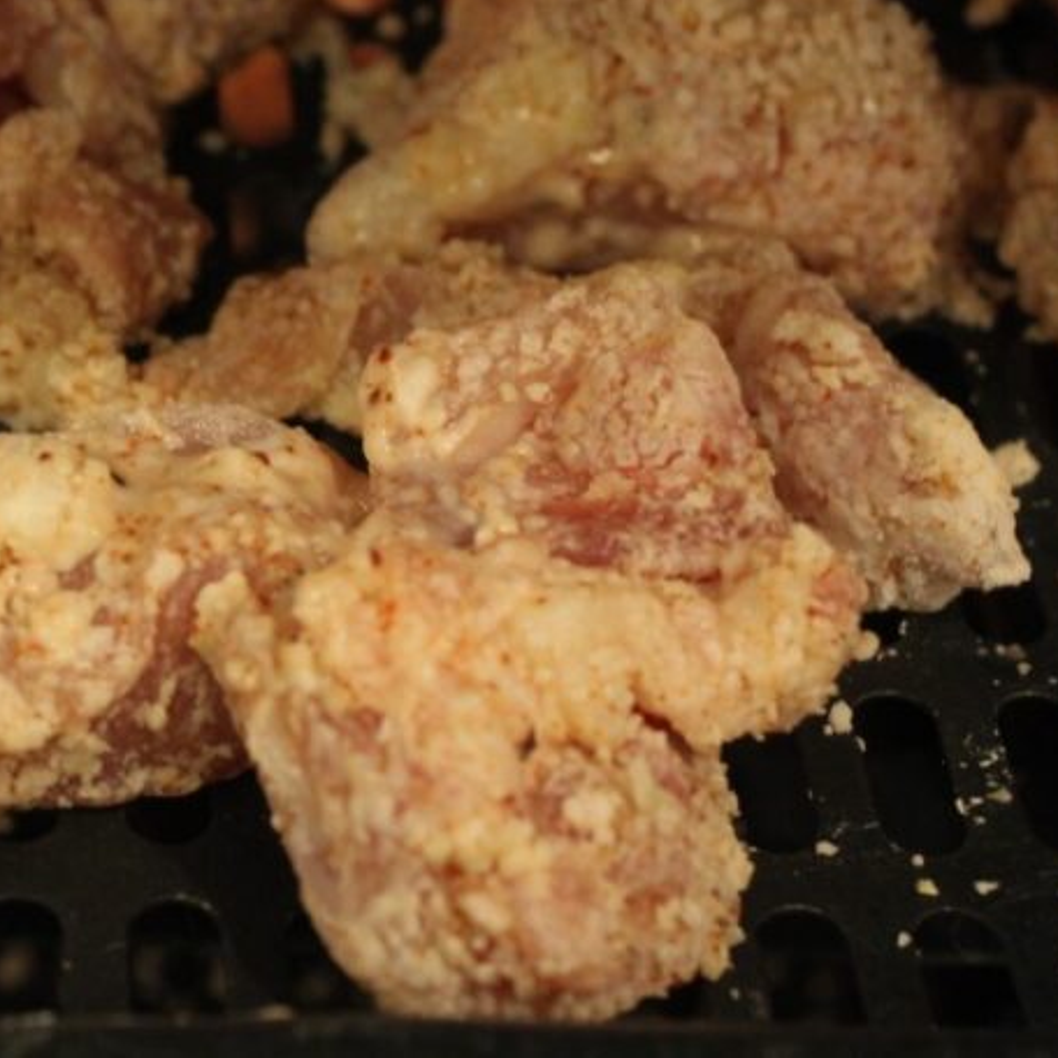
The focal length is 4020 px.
Operator: real length of the coated chicken piece at <769, 349>? (Unit: cm)
Robot: 6.0cm
